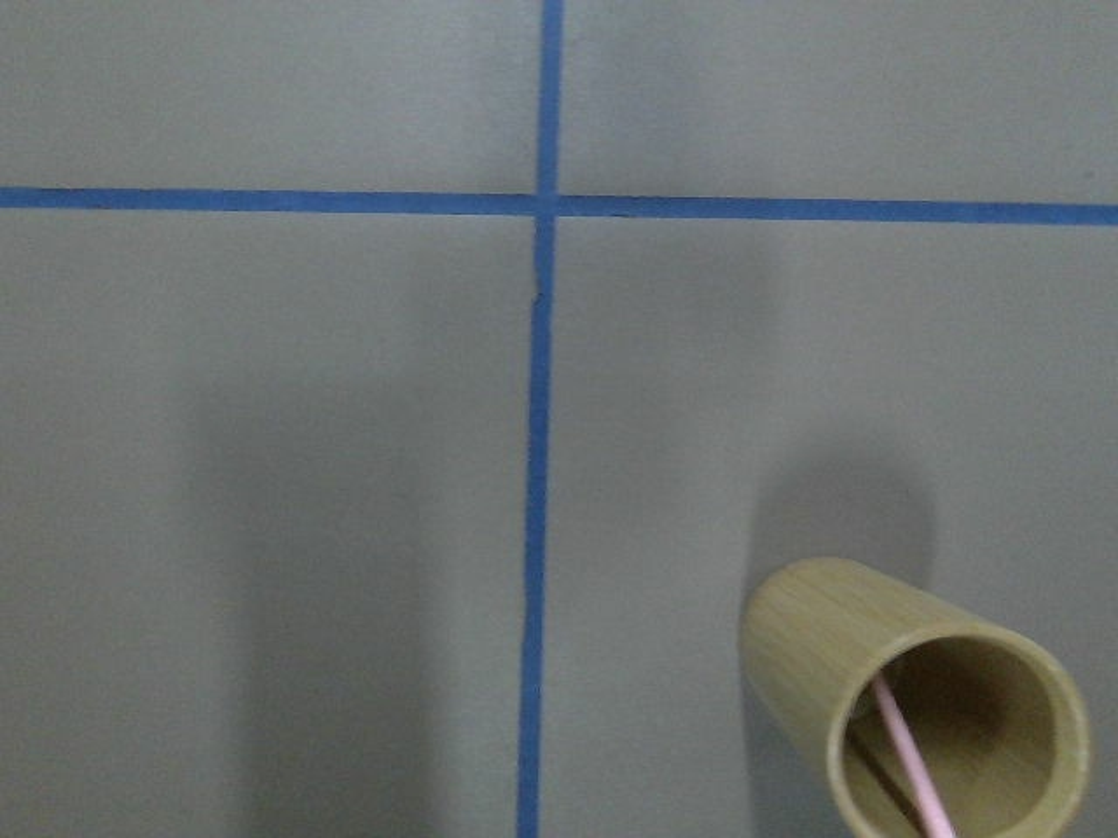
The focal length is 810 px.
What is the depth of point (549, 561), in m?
0.38
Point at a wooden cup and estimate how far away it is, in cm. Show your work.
Position in the image: (996, 714)
Opposite edges: (741, 647), (1080, 799)
Size in pixels = √((1080 - 741)² + (799 - 647)²) = 372 px
Real size ≈ 13.6 cm
Distance from the camera = focal length · real size / size in pixels = 810 · 13.6 / 372 = 29.6 cm
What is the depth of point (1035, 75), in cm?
38.5
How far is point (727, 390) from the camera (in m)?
0.38
